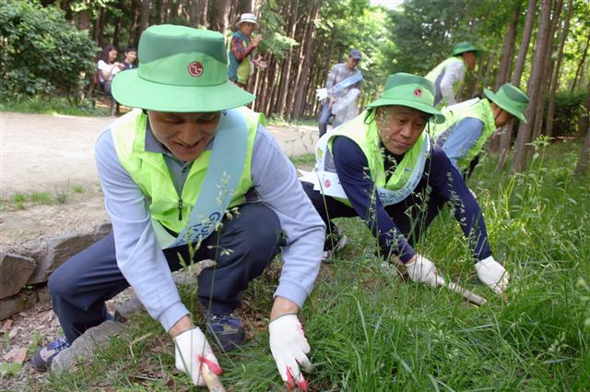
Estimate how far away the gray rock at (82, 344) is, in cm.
194.2
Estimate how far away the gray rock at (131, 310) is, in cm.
227.7
